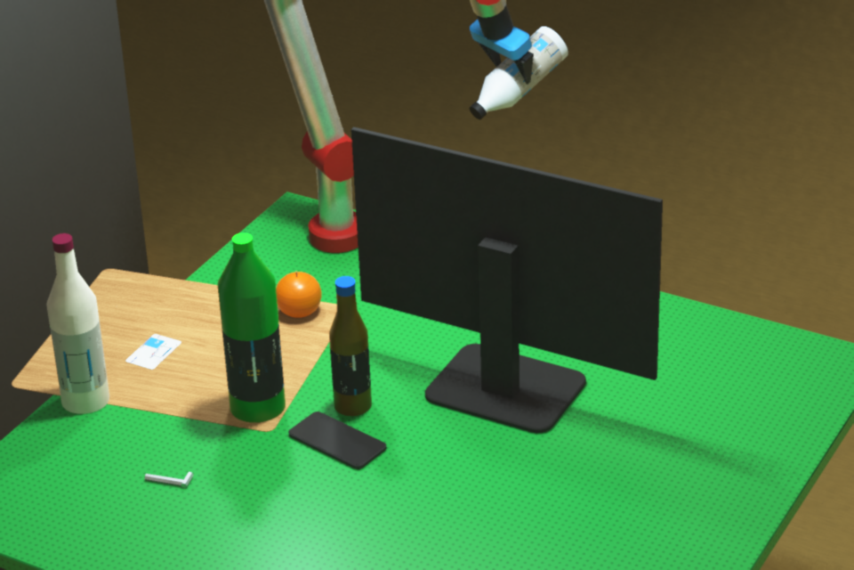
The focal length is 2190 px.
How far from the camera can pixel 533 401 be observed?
11.242 feet

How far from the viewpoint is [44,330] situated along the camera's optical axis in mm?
4048

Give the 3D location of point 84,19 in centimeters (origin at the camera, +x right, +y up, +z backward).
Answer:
(-61.2, 47.4, -392.0)

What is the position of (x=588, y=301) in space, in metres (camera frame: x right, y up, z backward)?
(0.242, -0.025, -3.295)

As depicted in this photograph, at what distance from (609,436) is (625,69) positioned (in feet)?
8.252

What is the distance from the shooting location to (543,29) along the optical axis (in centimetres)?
390.1

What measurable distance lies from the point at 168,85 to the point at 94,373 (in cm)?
242.2

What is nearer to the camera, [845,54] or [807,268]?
[807,268]

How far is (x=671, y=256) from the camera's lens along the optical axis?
497.6 centimetres

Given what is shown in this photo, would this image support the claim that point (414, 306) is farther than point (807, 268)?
No

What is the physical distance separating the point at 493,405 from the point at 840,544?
3.347ft

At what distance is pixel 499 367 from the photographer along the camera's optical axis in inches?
134.32

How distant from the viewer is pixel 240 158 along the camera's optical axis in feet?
17.754

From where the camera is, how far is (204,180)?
533.0 centimetres

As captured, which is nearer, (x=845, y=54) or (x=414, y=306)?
(x=414, y=306)

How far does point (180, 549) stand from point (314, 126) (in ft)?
2.790

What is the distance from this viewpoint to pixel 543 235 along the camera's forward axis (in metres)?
3.272
